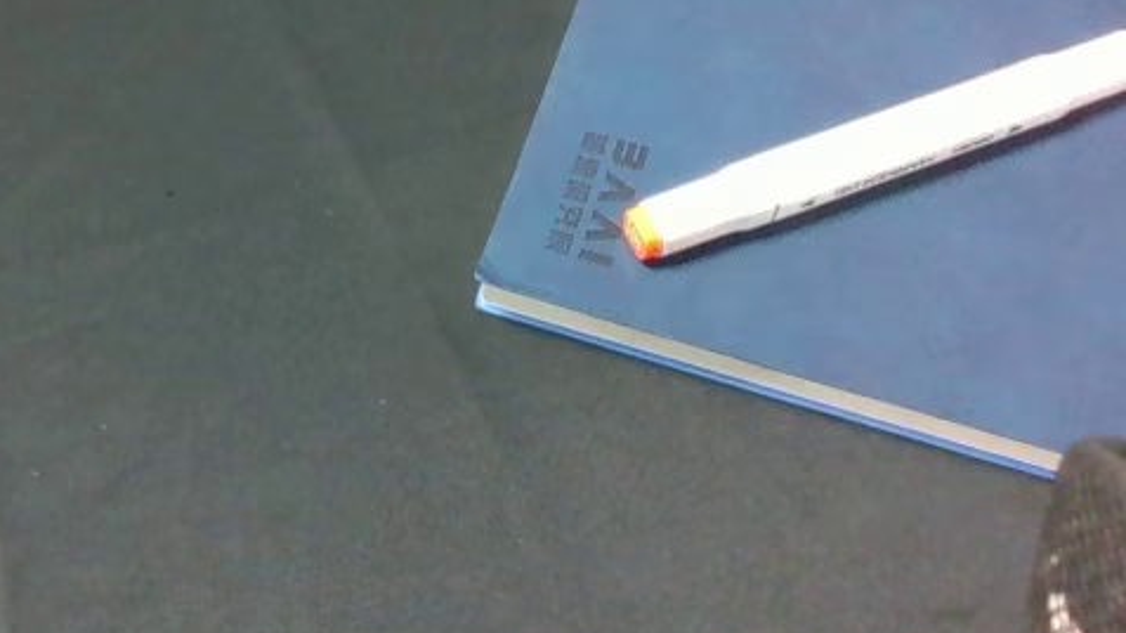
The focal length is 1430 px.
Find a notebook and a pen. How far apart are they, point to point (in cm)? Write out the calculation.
Notebook: at (945, 312), depth ≈ 37.3 cm
Pen: at (782, 183), depth ≈ 37.9 cm
Gap in the image plane ≈ 5.2 cm
Depth gap = 37.9 - 37.3 = 0.6 cm
Distance = √(gap in the image plane² + depth gap²) = √(5.2² + 0.6²) = 5.2 cm
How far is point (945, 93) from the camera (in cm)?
39.6
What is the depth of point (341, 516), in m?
0.361
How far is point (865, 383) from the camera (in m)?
0.364
